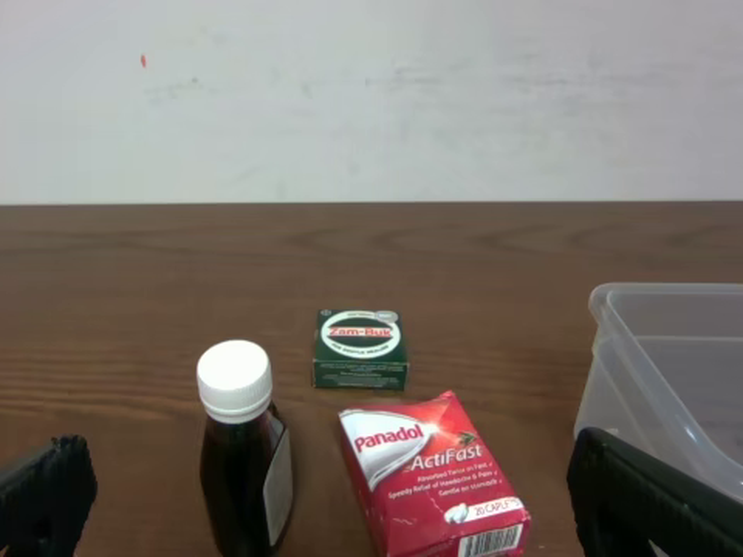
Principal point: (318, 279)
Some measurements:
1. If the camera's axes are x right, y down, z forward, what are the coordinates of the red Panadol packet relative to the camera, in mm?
57, 105, 228
